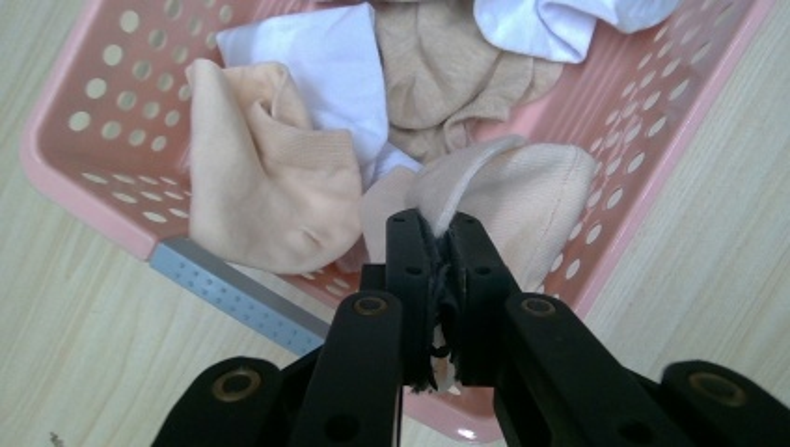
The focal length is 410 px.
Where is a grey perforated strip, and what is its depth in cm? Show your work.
Position in the image: (231, 295)
Edges: (227, 314), (249, 277)
Size in pixels = √((249 − 227)² + (314 − 277)²) = 43 px
Actual size ≈ 1.5 cm
Depth = focal length × actual size ÷ size in pixels = 410 × 1.5 ÷ 43 = 14.3 cm
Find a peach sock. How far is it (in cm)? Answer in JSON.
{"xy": [265, 187], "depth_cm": 18.1}
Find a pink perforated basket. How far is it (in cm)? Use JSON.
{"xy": [112, 200], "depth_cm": 15.6}
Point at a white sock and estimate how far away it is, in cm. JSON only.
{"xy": [321, 71], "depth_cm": 20.2}
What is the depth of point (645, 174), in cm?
13.9
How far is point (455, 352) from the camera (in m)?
0.085
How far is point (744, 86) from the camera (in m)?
0.212
